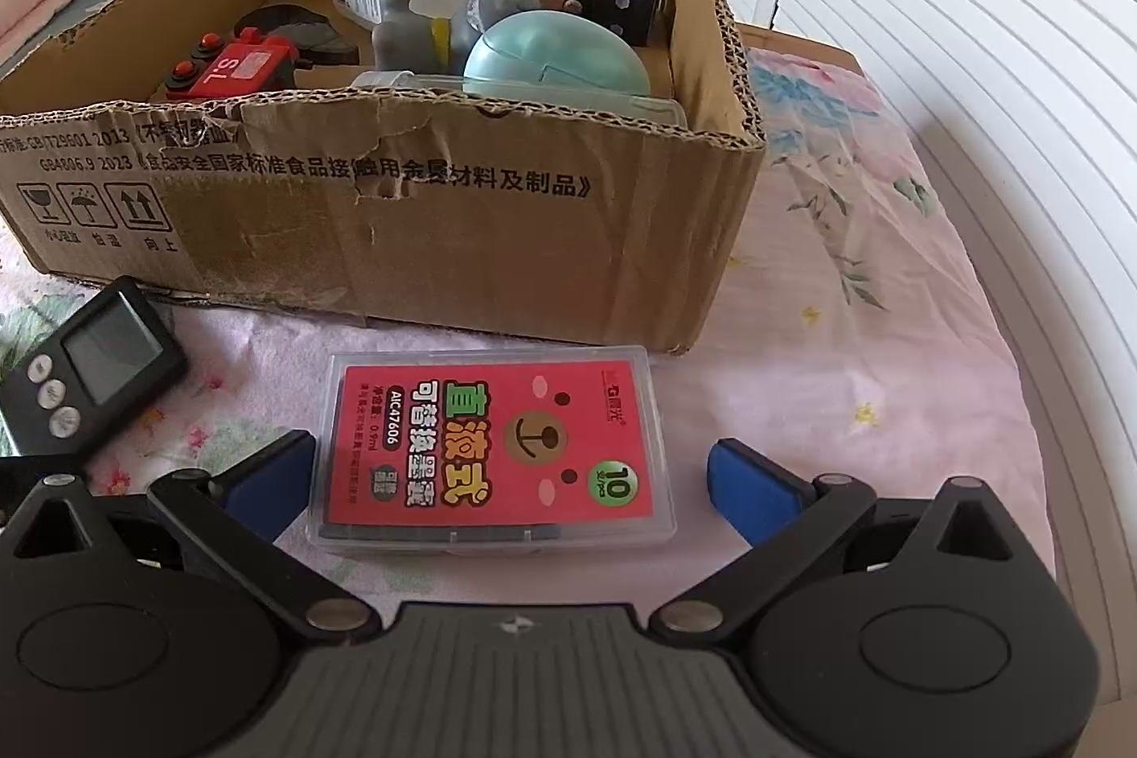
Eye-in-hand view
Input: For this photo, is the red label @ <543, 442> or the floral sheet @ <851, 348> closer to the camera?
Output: The red label.
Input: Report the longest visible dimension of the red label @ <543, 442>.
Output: 7.6 cm.
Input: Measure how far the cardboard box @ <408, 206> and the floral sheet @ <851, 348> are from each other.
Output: 14.1 cm.
